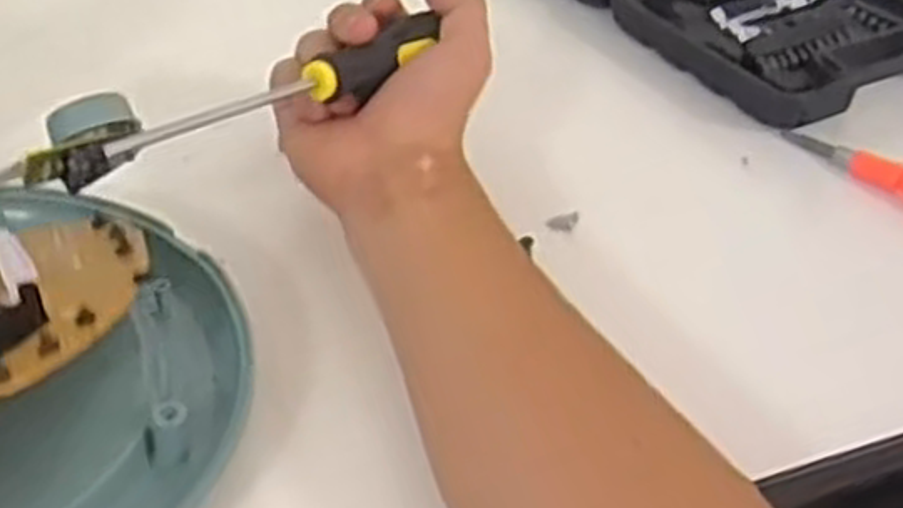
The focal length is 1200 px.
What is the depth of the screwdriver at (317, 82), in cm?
51.6
